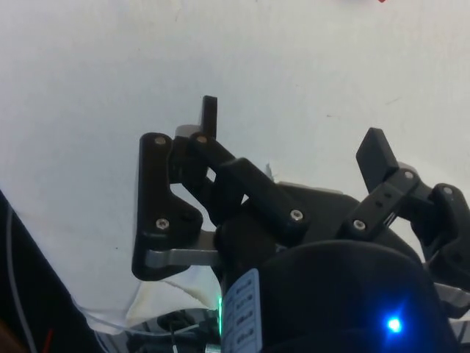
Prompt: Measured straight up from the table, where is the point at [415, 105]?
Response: Roughly 0 millimetres.

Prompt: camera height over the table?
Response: Roughly 459 millimetres.

